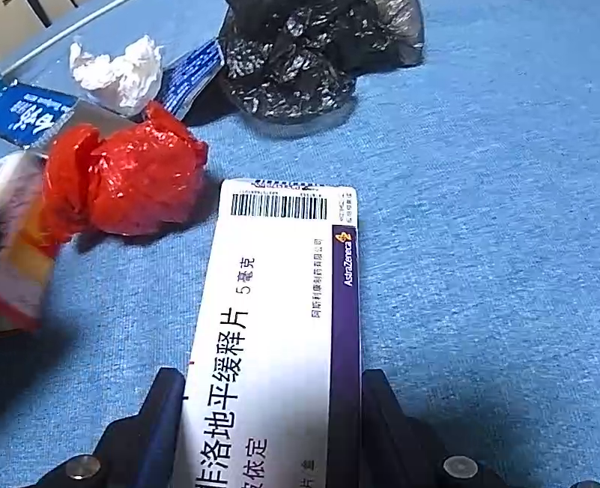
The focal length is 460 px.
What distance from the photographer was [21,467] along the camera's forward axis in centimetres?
13.5

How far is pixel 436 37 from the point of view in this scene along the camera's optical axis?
0.25 metres

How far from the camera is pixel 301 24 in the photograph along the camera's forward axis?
205mm

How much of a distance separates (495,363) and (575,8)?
273mm

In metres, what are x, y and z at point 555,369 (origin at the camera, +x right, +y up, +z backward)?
(0.077, -0.037, -0.119)

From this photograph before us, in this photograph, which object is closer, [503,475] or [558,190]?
[503,475]

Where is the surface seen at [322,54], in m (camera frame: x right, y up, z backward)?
(0.012, 0.093, -0.213)

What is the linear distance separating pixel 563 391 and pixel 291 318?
8.4cm

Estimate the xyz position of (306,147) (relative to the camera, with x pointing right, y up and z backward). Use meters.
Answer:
(0.003, 0.045, -0.212)

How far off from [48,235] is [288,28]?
147mm

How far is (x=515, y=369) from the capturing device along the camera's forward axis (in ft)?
0.40

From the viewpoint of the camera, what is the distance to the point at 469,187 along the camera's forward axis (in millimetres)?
172

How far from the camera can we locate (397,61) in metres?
0.24

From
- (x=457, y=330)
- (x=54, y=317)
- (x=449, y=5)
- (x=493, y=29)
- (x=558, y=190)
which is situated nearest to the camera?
(x=457, y=330)

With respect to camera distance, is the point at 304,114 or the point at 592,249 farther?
the point at 304,114

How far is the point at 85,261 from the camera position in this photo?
0.20m

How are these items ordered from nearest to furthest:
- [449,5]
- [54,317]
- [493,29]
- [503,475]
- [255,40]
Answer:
[503,475] → [54,317] → [255,40] → [493,29] → [449,5]

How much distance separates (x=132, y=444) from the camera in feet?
0.26

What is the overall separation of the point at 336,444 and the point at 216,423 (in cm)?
2.9

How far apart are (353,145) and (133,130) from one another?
9.6cm

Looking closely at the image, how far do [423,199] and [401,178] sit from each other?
15mm

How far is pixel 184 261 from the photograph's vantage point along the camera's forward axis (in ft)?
0.60
